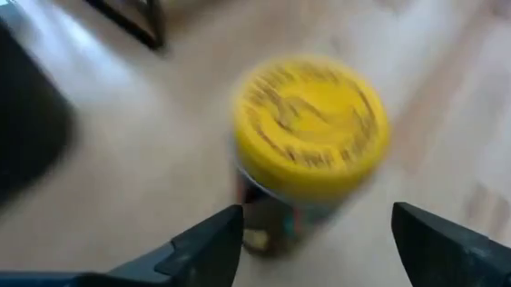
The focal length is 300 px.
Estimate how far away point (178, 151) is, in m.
0.188
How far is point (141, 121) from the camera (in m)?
0.193
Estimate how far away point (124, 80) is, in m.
0.205
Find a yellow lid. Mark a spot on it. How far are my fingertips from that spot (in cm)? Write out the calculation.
Where the fingertips would meet: pixel (314, 218), depth: about 11.0 cm
Yellow lid: pixel (312, 127), depth: about 8.9 cm
Ahead = object depth - fingertip depth = 8.9 - 11.0 = -2.1 cm
Right of the fingertips: about -0.2 cm
Down from the fingertips: about -3.1 cm
Straight-line distance = sqrt(ahead^2 + right^2 + down^2) = sqrt((-2.1)^2 + (-0.2)^2 + (-3.1)^2) = 3.7 cm
